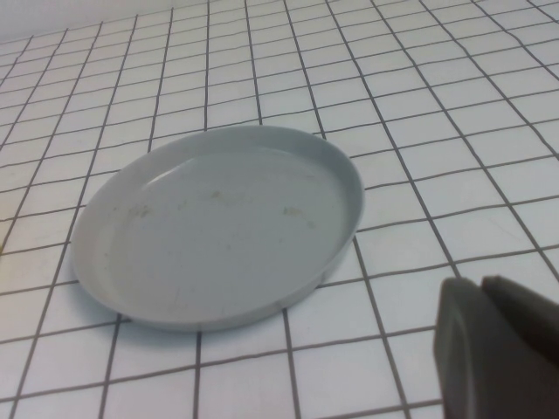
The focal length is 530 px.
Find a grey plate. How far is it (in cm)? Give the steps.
Pixel: (212, 233)
Edge pixels: (74, 265), (362, 193)
Span in pixels = √((362 - 74)² + (265 - 193)²) = 297 px
True span ≈ 19.3 cm
Distance from the camera = focal length · true span / span in pixels = 530 · 19.3 / 297 = 34.4 cm
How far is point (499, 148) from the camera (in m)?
0.388
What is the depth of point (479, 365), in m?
0.080
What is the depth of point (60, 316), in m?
0.339
